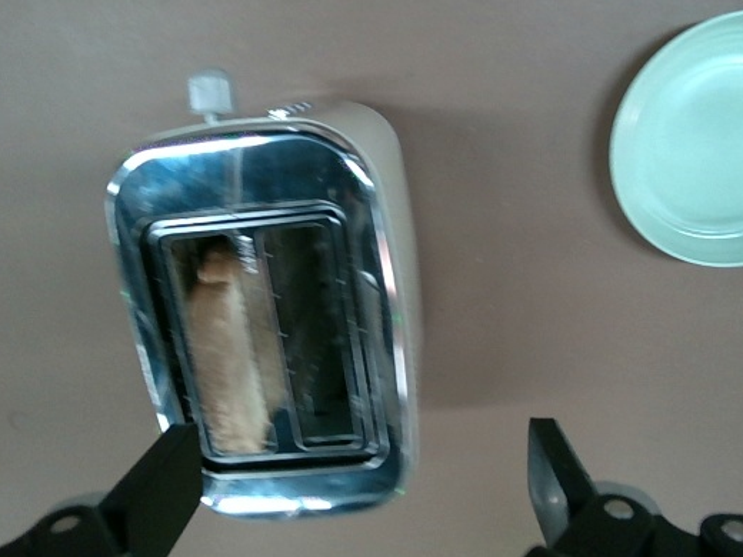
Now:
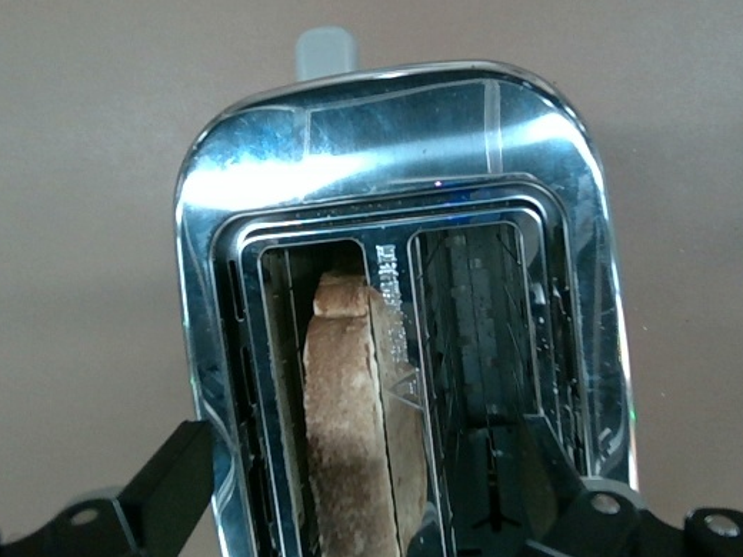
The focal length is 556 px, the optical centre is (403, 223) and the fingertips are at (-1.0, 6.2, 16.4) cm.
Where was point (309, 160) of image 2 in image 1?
[193, 187]
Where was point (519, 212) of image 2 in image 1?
[326, 218]
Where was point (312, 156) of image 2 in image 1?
[195, 184]
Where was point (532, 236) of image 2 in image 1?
[335, 232]
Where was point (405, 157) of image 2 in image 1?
[252, 187]
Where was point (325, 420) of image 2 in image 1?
[202, 346]
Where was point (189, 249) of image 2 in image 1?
[124, 235]
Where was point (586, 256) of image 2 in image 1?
[364, 246]
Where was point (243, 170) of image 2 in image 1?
[152, 192]
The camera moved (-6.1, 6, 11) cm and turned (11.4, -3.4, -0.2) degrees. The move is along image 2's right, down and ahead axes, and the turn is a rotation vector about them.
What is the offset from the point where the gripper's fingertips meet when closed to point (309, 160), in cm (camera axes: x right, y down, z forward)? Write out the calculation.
Same point in image 1: (193, 187)
Lens distortion: small
Corrected for the turn = (193, 187) rotated by (-11.4, 3.4, 0.2) degrees = (229, 297)
Parallax in y = 297 - 160 = 137 px
Pixels from centre = 297 - 223 = 74 px
Depth = (focal length × move down - pixels from centre × move ahead) / parallax = (556 × 6 - 74 × 11) / 137 = (3336 - 814) / 137 = 2522 / 137 = 18.4 cm
Right of the camera = (x - centre x) × depth / focal length = (309 - 403) × 18.4 / 556 = -3.1 cm
Down from the camera = (y - centre y) × depth / focal length = (160 - 223) × 18.4 / 556 = -2.1 cm
From the fingertips = (right, down, depth) - fingertips = (-3.1, -2.1, 18.4) - (-1.0, 6.2, 16.4) = (-2.1, -8.3, 2.0) cm
Between the fingers? no
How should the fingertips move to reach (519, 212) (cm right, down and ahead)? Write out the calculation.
Same point in image 1: (326, 218)
Lens distortion: small
Corrected for the turn = (326, 218) rotated by (-11.4, 3.4, 0.2) degrees = (358, 329)
Parallax in x = 358 - 519 = -161 px
Pixels from centre = 358 - 403 = -45 px
Depth = (focal length × move right - pixels from centre × move ahead) / parallax = (556 × (-6.1) - (-45) × 11) / (-161) = (-3391.6 - (-495)) / (-161) = -2896.6 / (-161) = 18.0 cm
Right of the camera = (x - centre x) × depth / focal length = (519 - 403) × 18.0 / 556 = 3.8 cm
Down from the camera = (y - centre y) × depth / focal length = (212 - 223) × 18.0 / 556 = -0.4 cm
From the fingertips = (right, down, depth) - fingertips = (3.8, -0.4, 18.0) - (-1.0, 6.2, 16.4) = (4.8, -6.6, 1.6) cm
Between the fingers? no
